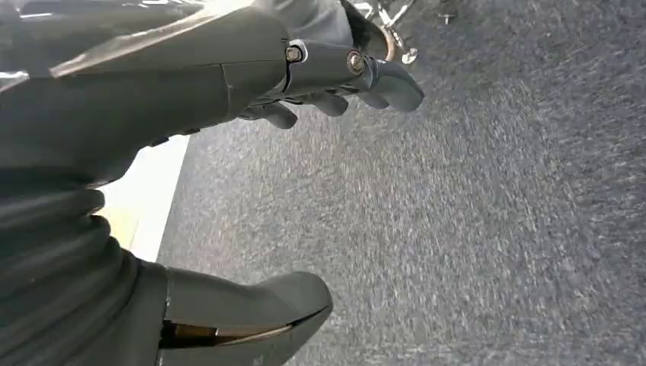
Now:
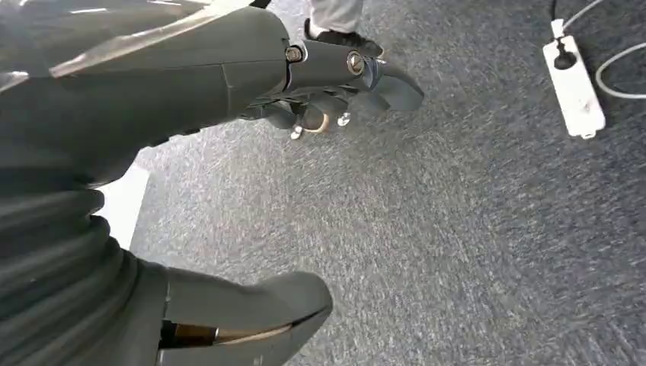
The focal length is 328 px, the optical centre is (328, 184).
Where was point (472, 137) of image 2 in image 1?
[566, 89]
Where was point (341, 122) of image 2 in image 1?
[406, 59]
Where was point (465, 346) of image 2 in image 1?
[516, 318]
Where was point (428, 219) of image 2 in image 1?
[495, 178]
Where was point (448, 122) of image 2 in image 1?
[537, 68]
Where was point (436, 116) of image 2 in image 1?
[523, 59]
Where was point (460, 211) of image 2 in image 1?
[535, 174]
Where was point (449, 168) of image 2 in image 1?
[530, 123]
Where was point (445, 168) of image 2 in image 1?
[524, 123]
